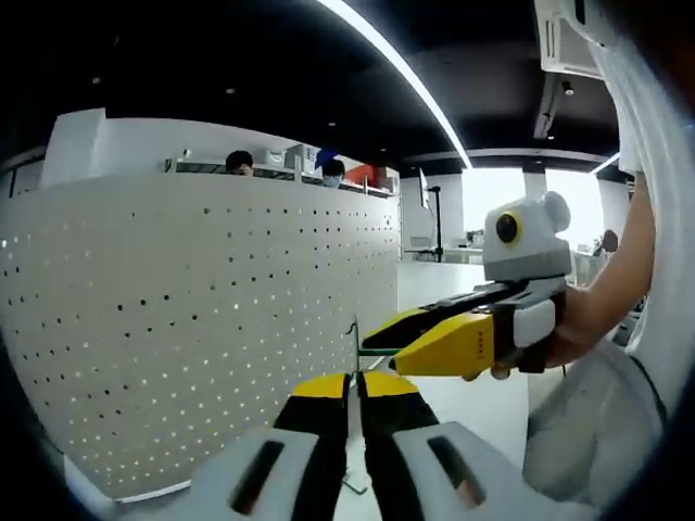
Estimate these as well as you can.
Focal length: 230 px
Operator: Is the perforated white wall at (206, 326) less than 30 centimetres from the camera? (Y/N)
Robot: Y
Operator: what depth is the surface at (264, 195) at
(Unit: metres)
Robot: about 0.246 metres
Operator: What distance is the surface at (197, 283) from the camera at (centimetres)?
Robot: about 18.9 centimetres
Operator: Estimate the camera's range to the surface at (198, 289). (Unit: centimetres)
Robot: about 19.0 centimetres
